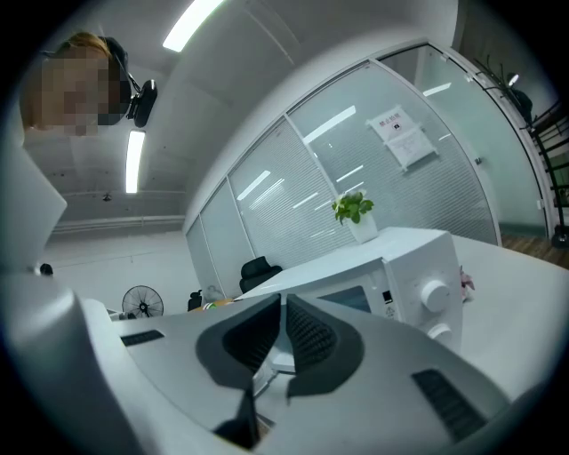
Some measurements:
Q1. Measure the surface at x=216, y=285 to the surface at x=189, y=300, straight line. A rough figure will do.
A1. 0.9 m

Q2. the surface at x=166, y=263 further from lens than the surface at x=281, y=151
A2. yep

Q3. How long would a straight line from the surface at x=281, y=151 to the surface at x=300, y=163 be? A rough figure will do.
A3. 0.3 m

Q4. Could you work out the distance between the surface at x=166, y=263 and the surface at x=298, y=224? A rough figure will do.
A4. 3.0 m

Q5. Need the farther of the surface at x=298, y=224 and the surface at x=189, y=300 from the camera.
A5. the surface at x=189, y=300

Q6. How far away from the viewer does the surface at x=216, y=285 sit? A rough figure will do.
A6. 2.0 m

Q7. How far off is the surface at x=300, y=163 from whoever took this picture? A rough figure will do.
A7. 1.1 m

Q8. What distance separates the surface at x=196, y=235 from the camera? A rough figure will do.
A8. 2.3 m

